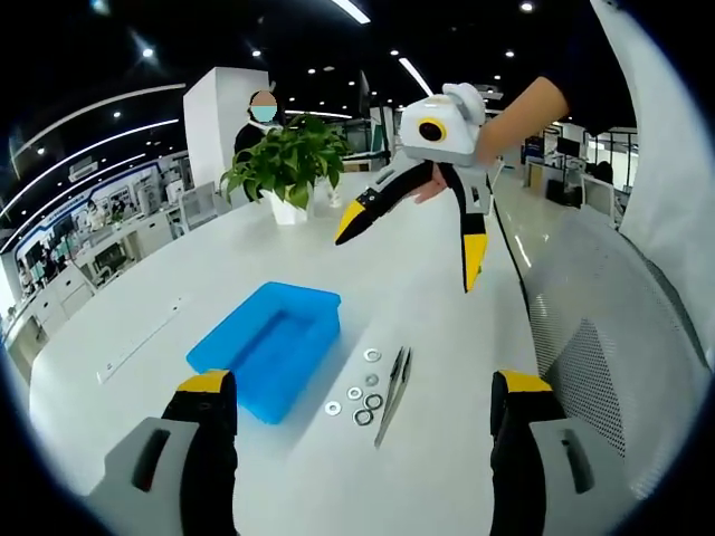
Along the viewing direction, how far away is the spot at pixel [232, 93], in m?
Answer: 2.191
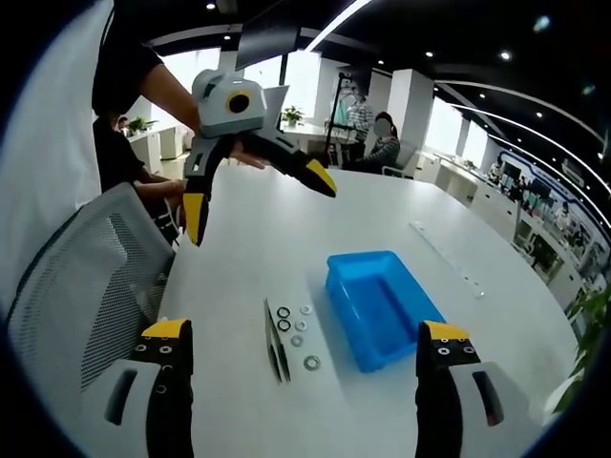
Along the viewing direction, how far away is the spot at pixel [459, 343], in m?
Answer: 0.066
